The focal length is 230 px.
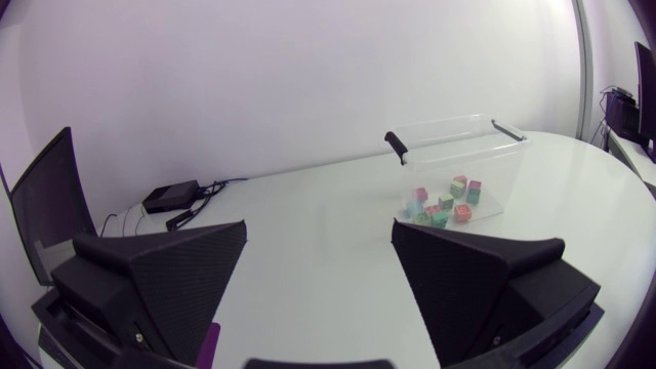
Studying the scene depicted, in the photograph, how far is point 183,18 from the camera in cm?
56.6

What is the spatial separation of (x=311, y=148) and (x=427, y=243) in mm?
720

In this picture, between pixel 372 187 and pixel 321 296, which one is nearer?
pixel 321 296

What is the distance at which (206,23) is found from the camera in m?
0.583

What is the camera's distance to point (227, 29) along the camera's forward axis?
599 millimetres

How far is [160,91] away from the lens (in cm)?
67.7

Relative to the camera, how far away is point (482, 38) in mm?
590

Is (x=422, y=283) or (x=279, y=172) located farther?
(x=279, y=172)

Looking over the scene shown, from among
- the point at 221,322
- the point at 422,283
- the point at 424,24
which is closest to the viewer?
the point at 422,283

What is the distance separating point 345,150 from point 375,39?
1.253 ft

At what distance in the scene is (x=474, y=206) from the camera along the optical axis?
0.381 meters

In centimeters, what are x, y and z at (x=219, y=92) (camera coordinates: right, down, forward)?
(-32.5, -24.6, 69.3)

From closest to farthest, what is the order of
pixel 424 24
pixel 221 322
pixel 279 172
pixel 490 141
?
pixel 221 322 < pixel 490 141 < pixel 424 24 < pixel 279 172

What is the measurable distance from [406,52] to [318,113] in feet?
1.154

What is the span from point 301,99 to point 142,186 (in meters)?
0.825

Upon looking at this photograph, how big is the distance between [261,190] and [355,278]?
458mm

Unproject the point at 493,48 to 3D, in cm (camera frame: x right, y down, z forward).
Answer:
(65.6, -44.3, 60.1)

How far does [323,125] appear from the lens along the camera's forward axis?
2.459 feet

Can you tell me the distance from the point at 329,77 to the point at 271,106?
0.678 feet

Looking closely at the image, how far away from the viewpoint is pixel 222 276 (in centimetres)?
7.8

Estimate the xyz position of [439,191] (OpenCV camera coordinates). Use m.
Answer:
(0.205, 0.041, 0.356)

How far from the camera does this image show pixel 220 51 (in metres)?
0.631
